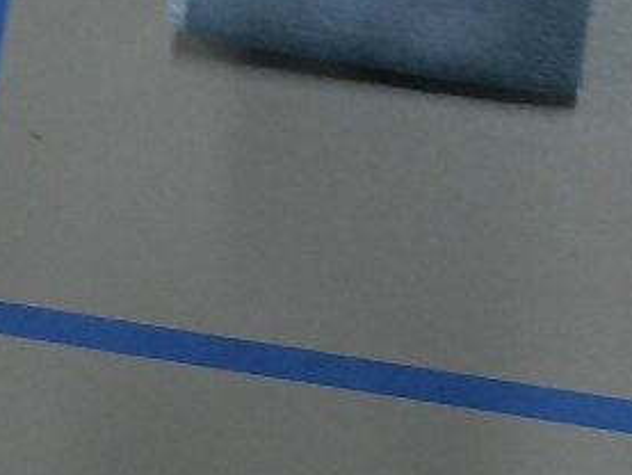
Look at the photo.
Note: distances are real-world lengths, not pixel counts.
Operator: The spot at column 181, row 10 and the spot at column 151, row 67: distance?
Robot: about 2 centimeters
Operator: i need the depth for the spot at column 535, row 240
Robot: about 31 centimeters
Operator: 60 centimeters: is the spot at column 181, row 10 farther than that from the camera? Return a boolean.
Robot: false
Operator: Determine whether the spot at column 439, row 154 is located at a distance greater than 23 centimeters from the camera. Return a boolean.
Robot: true
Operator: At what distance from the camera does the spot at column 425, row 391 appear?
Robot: about 32 centimeters
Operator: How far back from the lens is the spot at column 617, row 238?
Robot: about 31 centimeters
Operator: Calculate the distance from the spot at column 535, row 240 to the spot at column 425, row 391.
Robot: about 6 centimeters
